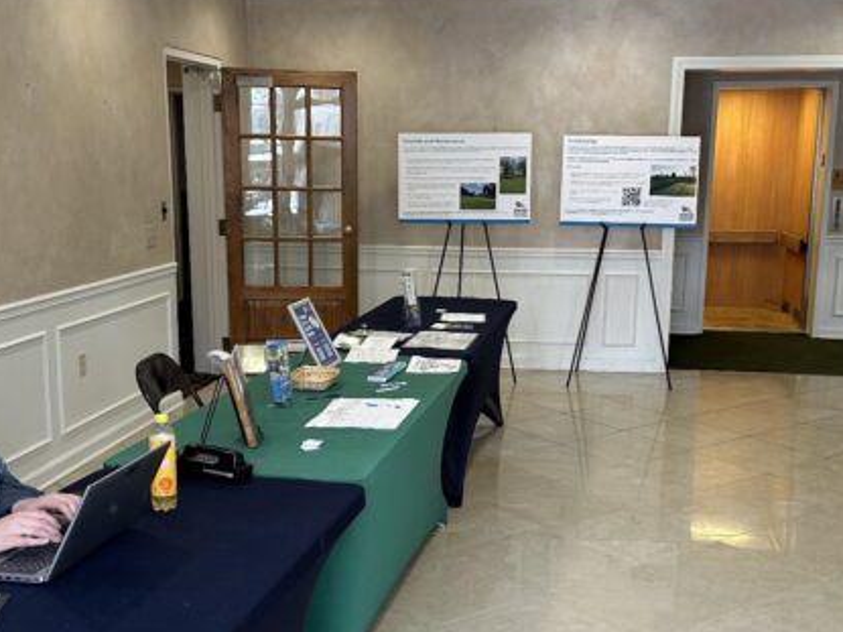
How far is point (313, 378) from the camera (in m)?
3.623
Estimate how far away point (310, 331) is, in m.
3.725
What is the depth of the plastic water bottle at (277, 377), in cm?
351.0
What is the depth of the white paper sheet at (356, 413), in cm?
329.9
